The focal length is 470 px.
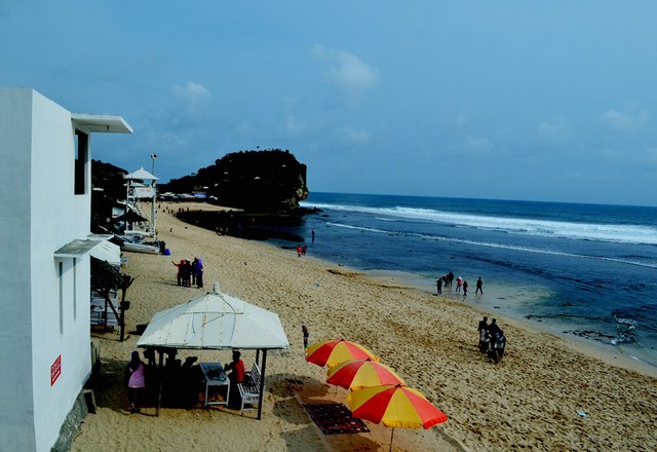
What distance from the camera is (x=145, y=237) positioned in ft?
104

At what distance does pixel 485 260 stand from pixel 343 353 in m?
35.7

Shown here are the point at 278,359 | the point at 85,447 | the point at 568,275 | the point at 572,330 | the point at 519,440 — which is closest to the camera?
the point at 85,447

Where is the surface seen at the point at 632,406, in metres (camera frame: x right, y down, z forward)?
(8.72, 5.16, 13.50)

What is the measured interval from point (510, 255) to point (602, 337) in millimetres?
27362

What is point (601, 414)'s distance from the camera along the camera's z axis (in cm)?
1260

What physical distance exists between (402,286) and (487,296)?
5.09 metres

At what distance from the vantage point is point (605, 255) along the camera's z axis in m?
51.6

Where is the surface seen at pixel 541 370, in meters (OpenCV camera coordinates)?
(7.08, 4.79, 15.66)

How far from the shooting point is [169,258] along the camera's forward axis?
987 inches

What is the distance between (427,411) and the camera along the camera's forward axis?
8.08 metres

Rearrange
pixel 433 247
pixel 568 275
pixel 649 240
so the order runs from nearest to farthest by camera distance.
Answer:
pixel 568 275 → pixel 433 247 → pixel 649 240

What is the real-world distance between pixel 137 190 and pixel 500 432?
74.2 feet

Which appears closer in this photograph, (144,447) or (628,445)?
(144,447)

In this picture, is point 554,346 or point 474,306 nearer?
point 554,346

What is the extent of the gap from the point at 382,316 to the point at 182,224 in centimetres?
3626

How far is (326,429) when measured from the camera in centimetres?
916

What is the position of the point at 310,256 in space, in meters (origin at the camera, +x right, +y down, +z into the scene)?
(-1.53, 2.59, 40.25)

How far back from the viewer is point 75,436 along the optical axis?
26.0 ft

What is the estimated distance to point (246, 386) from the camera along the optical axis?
977 cm

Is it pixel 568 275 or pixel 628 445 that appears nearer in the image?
pixel 628 445

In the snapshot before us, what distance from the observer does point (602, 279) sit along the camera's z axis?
36.5m

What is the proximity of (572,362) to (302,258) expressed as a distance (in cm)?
2375
